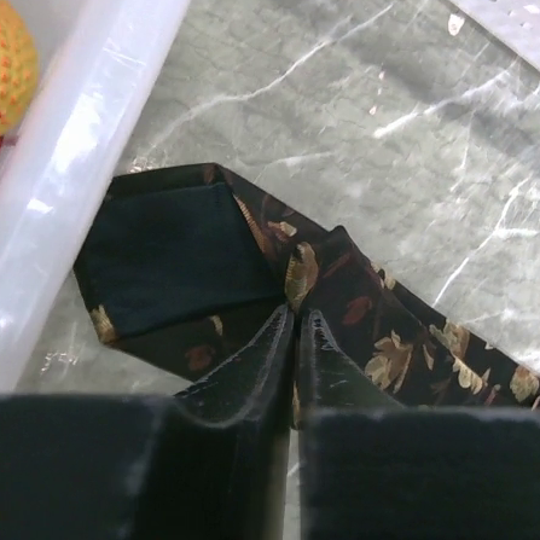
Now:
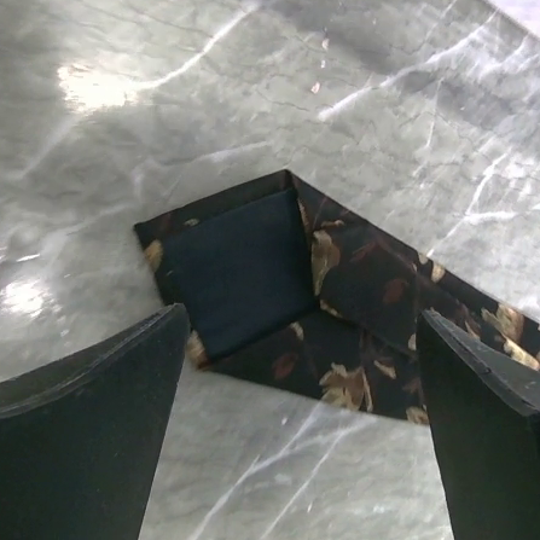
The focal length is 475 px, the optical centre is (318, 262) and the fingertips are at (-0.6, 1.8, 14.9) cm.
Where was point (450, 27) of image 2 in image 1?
[480, 69]
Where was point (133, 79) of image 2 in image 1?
[228, 92]
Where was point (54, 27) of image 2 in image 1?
[173, 47]
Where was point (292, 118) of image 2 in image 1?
[353, 134]
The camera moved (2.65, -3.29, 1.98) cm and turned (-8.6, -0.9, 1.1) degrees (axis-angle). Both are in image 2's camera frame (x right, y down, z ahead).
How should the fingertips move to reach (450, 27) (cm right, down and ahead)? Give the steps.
Same point in image 1: (480, 69)
Lens distortion: small
With the camera's turn undone = (480, 69) rotated by (8.6, 0.9, -1.1) degrees = (497, -25)
Shift in y = -25 - 27 = -52 px
Pixels from centre = -25 - 262 = -287 px
Depth = (focal length · move down - pixels from centre · move ahead) / shift = (475 · (-3.29) - (-287) · 1.98) / (-52) = (-1562.75 - (-568.26)) / (-52) = -994.49 / (-52) = 19.1 cm
Right of the camera ≈ 5.3 cm
Down from the camera ≈ -9.6 cm
Offset = (right, down, depth) - fingertips = (5.3, -9.6, 19.1) - (-0.6, 1.8, 14.9) = (5.9, -11.4, 4.2) cm
If I closed now, would that point be between the fingertips? no
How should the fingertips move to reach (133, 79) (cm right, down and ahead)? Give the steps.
Same point in image 1: (228, 92)
Lens distortion: small
With the camera's turn undone = (228, 92) rotated by (8.6, 0.9, -1.1) degrees = (226, 9)
Shift in x = 226 - 133 = 93 px
Pixels from centre = 226 - 318 = -92 px
Depth = (focal length · move right - pixels from centre · move ahead) / shift = (475 · 2.65 - (-92) · 1.98) / 93 = (1258.75 - (-182.16)) / 93 = 1440.91 / 93 = 15.5 cm
Right of the camera = (x - centre x) · depth / focal length = (133 - 318) · 15.5 / 475 = -6.0 cm
Down from the camera = (y - centre y) · depth / focal length = (79 - 262) · 15.5 / 475 = -6.0 cm
Offset = (right, down, depth) - fingertips = (-6.0, -6.0, 15.5) - (-0.6, 1.8, 14.9) = (-5.4, -7.8, 0.6) cm
If I closed now, would that point be between the fingertips? no
